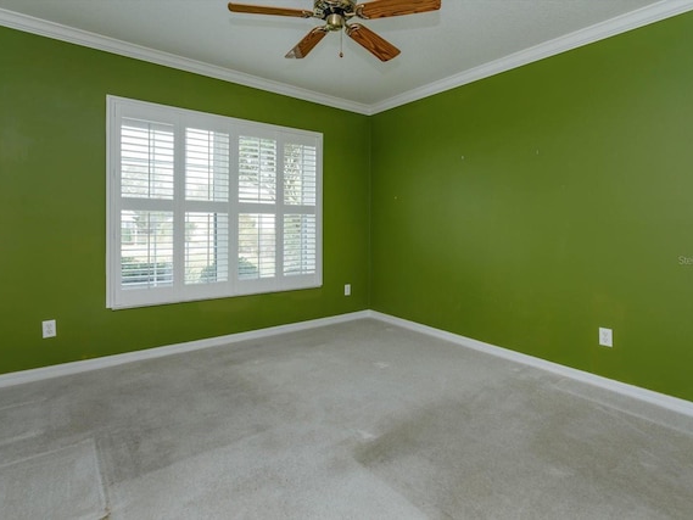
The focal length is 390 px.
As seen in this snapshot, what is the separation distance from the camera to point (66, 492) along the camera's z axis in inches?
65.1

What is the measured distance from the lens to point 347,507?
1.62 m

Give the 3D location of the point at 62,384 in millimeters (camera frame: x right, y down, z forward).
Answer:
(-2047, 896, 2765)

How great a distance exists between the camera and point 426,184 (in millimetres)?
4168

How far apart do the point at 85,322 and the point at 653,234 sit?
415 centimetres

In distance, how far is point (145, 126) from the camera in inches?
126

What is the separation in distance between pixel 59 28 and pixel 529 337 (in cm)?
436

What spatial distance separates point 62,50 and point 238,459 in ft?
10.3

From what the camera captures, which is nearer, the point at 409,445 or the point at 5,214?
the point at 409,445

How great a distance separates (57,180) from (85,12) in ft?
3.90

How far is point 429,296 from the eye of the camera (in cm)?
418

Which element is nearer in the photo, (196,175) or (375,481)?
(375,481)

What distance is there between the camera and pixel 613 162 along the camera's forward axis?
282 cm

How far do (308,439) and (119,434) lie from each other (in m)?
1.04

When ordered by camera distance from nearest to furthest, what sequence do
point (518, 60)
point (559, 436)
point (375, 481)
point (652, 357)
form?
1. point (375, 481)
2. point (559, 436)
3. point (652, 357)
4. point (518, 60)

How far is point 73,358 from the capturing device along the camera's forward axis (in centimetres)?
299

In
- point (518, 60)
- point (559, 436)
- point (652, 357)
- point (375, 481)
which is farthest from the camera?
point (518, 60)

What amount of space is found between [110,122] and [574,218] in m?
3.68

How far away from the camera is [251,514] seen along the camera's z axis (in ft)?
5.11

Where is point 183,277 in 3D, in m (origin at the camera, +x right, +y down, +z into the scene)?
(-1.45, 0.15, 3.43)

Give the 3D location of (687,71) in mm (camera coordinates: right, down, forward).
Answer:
(2110, -1170, 2495)

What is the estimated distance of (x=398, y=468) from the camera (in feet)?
6.20

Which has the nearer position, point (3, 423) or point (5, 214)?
point (3, 423)
